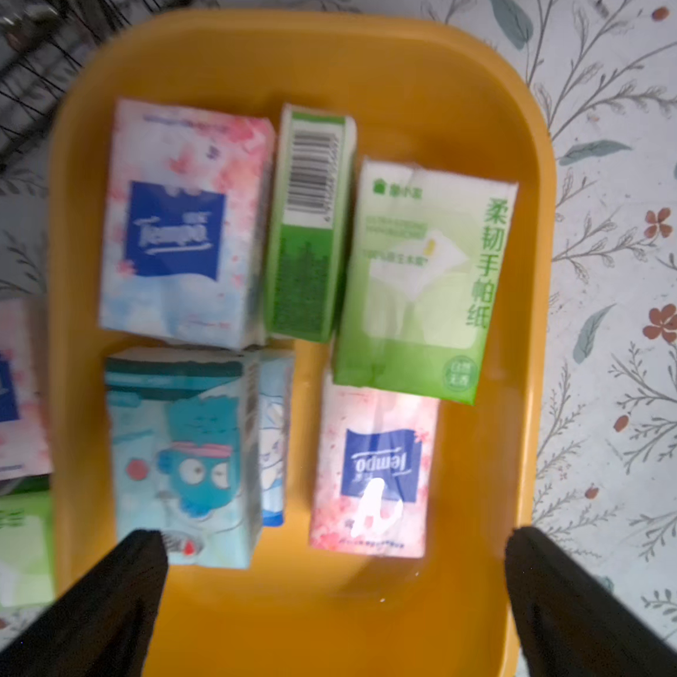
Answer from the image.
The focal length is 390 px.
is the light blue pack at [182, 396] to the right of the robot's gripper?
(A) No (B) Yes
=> A
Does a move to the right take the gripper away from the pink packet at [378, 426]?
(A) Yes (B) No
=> B
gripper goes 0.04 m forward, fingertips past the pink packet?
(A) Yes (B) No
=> B
